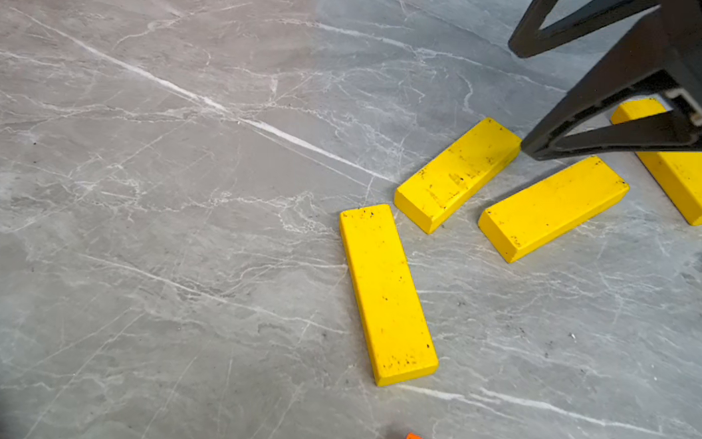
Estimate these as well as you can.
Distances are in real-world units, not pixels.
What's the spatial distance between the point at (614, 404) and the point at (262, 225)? 204mm
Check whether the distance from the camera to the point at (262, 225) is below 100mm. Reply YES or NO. NO
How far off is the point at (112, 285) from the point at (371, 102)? 203mm
